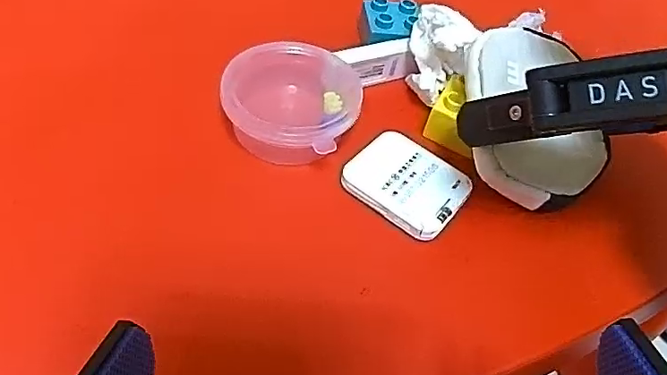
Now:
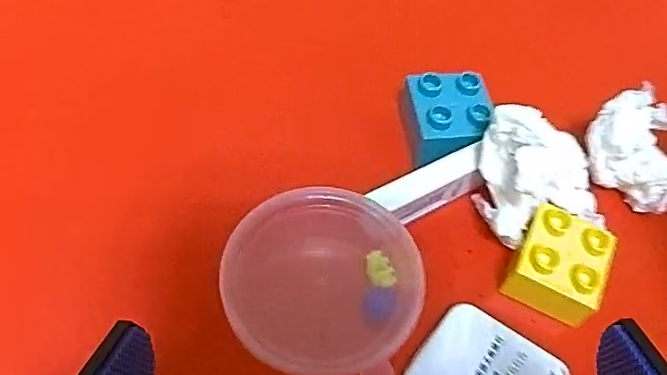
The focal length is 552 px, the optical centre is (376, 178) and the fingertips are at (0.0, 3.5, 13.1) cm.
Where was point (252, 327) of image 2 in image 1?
[238, 108]
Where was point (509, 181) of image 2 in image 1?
[430, 52]
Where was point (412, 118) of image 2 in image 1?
[364, 22]
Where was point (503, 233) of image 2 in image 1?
[424, 88]
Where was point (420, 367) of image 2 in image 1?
[357, 162]
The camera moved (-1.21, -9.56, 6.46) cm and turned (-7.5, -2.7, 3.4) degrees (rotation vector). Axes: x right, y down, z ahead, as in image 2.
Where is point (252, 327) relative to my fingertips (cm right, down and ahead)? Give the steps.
Same point in image 1: (238, 108)
Lens distortion: small
Without the rotation = (238, 108) rotated by (7.5, 2.7, -3.4) degrees = (256, 42)
Shift in y = 42 - 327 = -285 px
Pixels from centre = 42 - 178 = -136 px
Depth = (focal length · move down - pixels from centre · move ahead) / shift = (552 · (-9.56) - (-136) · 6.46) / (-285) = (-5277.12 - (-878.56)) / (-285) = -4398.56 / (-285) = 15.4 cm
Right of the camera ≈ -3.6 cm
Down from the camera ≈ 4.3 cm
Offset = (right, down, depth) - fingertips = (-3.6, 4.3, 15.4) - (0.0, 3.5, 13.1) = (-3.6, 0.8, 2.3) cm
Would the fingertips close on that exact spot? no
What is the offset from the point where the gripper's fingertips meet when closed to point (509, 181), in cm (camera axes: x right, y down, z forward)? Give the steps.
Same point in image 1: (430, 52)
Lens distortion: small
Without the rotation = (430, 52) rotated by (7.5, 2.7, -3.4) degrees = (449, -32)
Shift in y = -32 - 181 = -213 px
Pixels from centre = -32 - 178 = -210 px
Depth = (focal length · move down - pixels from centre · move ahead) / shift = (552 · (-9.56) - (-210) · 6.46) / (-213) = (-5277.12 - (-1356.6)) / (-213) = -3920.52 / (-213) = 18.4 cm
Right of the camera ≈ 4.6 cm
Down from the camera ≈ 0.1 cm
Offset = (right, down, depth) - fingertips = (4.6, 0.1, 18.4) - (0.0, 3.5, 13.1) = (4.6, -3.4, 5.3) cm
Would the fingertips close on that exact spot? no
